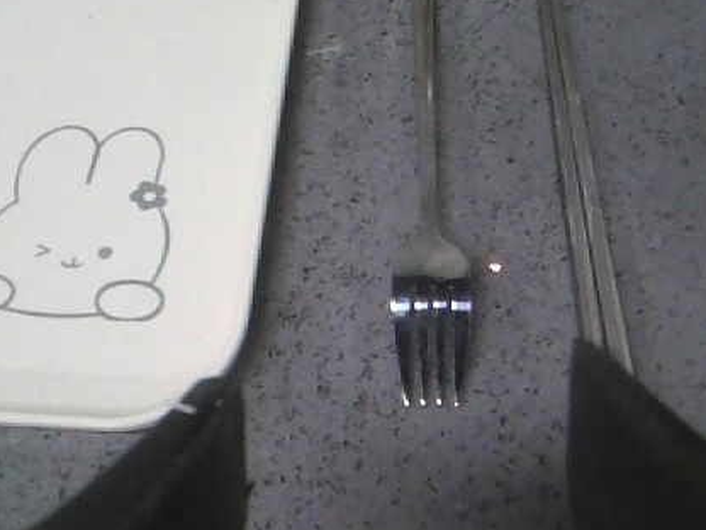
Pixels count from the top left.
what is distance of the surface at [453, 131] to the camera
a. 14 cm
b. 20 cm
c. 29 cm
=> c
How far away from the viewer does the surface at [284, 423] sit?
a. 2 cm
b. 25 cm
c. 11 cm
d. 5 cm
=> b
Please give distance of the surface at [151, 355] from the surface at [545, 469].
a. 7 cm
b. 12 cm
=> b
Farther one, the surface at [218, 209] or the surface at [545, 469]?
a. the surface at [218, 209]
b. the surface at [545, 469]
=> a
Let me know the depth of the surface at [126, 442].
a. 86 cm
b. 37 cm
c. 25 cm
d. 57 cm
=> c
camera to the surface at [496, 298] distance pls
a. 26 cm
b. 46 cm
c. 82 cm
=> a
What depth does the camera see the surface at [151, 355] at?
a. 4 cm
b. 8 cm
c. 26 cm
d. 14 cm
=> c
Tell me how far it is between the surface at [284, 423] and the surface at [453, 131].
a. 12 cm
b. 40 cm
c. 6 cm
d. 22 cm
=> a
